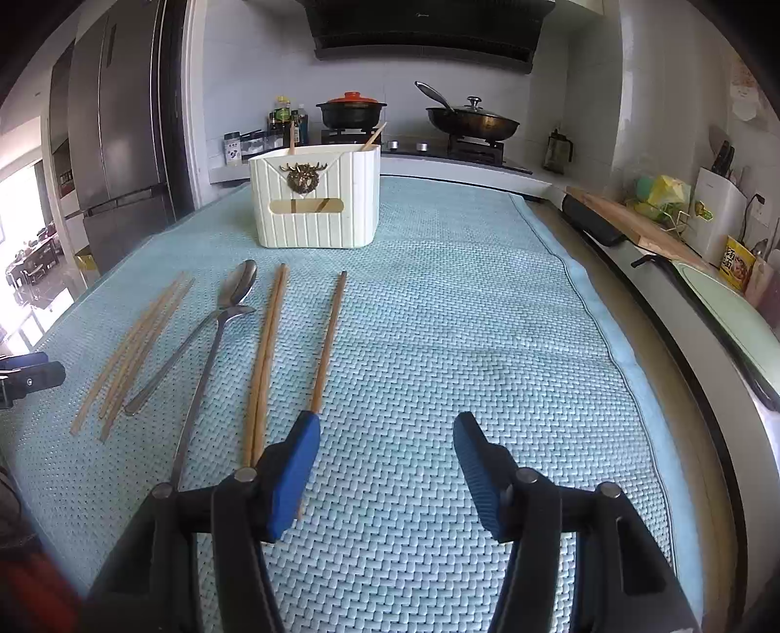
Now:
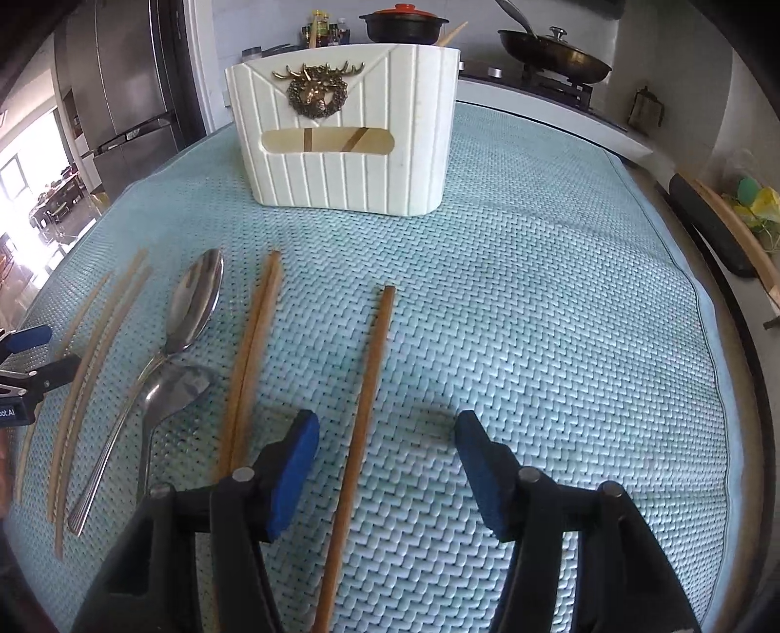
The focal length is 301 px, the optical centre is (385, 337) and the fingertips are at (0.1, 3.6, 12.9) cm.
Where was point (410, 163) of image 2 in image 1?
[352, 217]
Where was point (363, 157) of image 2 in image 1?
[327, 215]
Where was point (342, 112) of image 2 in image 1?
[316, 190]
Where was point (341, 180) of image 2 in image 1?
[315, 229]
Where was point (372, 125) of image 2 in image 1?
[332, 197]
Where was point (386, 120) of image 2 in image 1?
[339, 193]
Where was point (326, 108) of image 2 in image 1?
[308, 188]
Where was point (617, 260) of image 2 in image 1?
[490, 255]
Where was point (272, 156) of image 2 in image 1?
[275, 216]
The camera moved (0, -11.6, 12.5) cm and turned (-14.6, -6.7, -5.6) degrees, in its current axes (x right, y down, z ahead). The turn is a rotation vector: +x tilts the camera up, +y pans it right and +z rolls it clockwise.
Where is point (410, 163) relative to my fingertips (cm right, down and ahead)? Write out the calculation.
Same point in image 1: (352, 217)
Lens distortion: too large to triangulate
Depth: about 16.7 cm
Right of the camera: about 1.6 cm
Down from the camera: about -11.0 cm
Offset = (right, down, depth) - fingertips = (1.6, -11.0, 16.7) - (0.1, 3.6, 12.9) = (1.5, -14.6, 3.8) cm
Between the fingers? no
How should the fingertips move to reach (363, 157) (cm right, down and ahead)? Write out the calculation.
Same point in image 1: (327, 215)
Lens distortion: too large to triangulate
Depth: about 16.8 cm
Right of the camera: about -1.4 cm
Down from the camera: about -11.6 cm
Offset = (right, down, depth) - fingertips = (-1.4, -11.6, 16.8) - (0.1, 3.6, 12.9) = (-1.5, -15.2, 3.9) cm
Between the fingers? no
